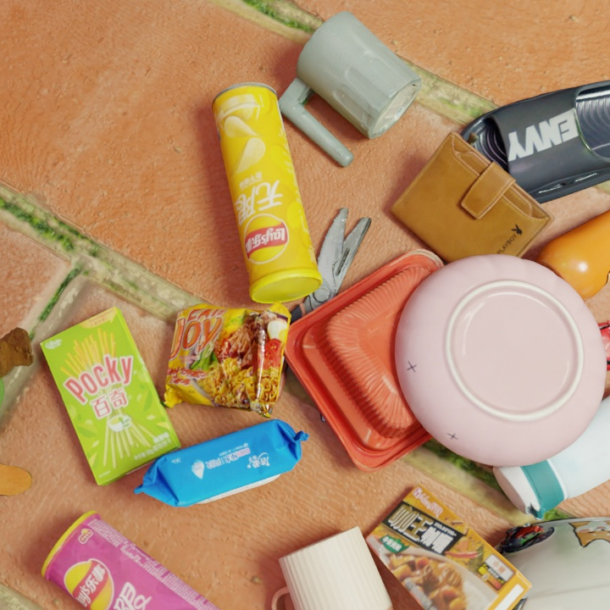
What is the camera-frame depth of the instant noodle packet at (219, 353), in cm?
73.9
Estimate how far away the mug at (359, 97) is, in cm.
79.8
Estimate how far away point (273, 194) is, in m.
0.733
